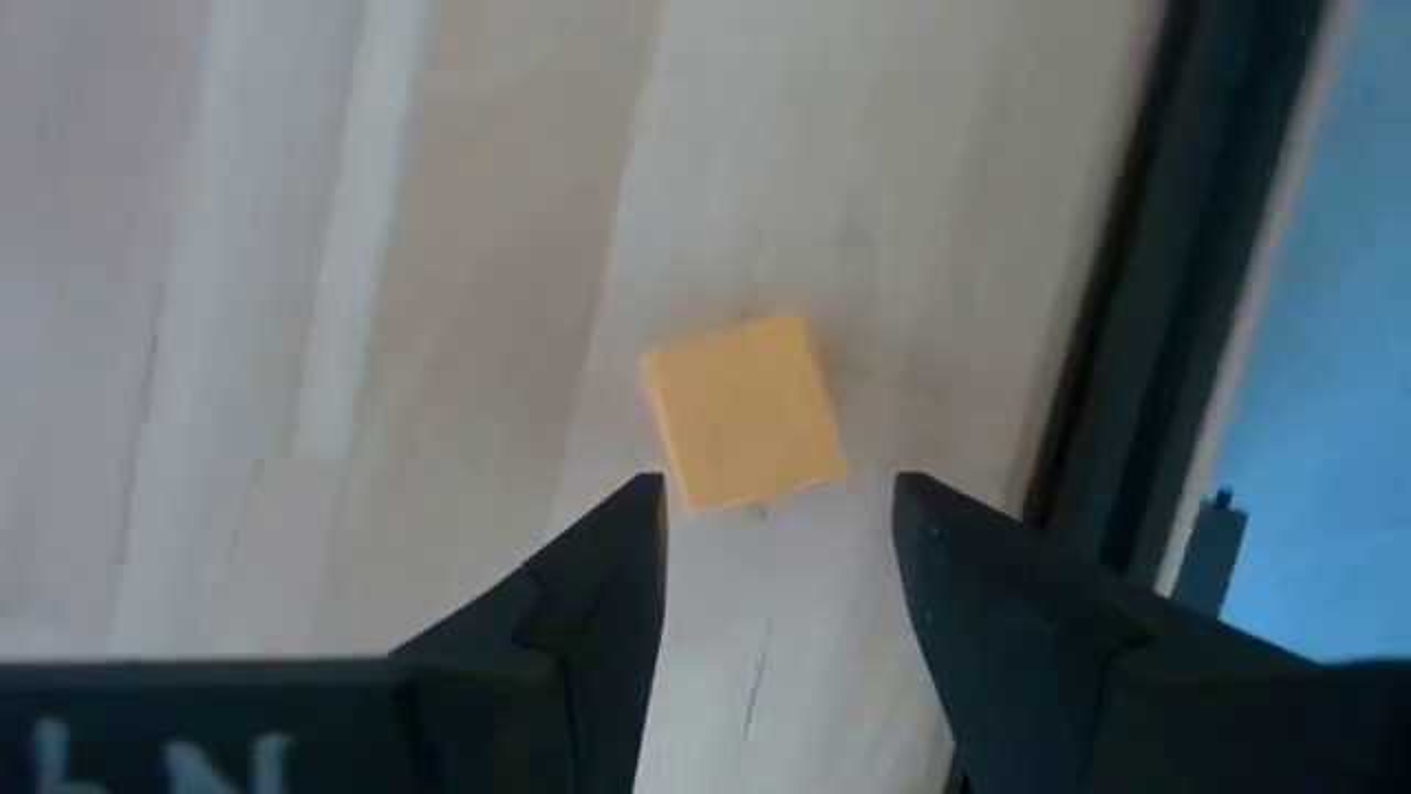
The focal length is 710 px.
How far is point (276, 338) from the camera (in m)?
0.154
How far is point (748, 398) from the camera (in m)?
0.124
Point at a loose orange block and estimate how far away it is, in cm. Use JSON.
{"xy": [741, 413], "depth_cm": 12.4}
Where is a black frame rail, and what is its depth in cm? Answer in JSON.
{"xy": [1121, 331], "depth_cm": 14.1}
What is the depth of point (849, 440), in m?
0.154
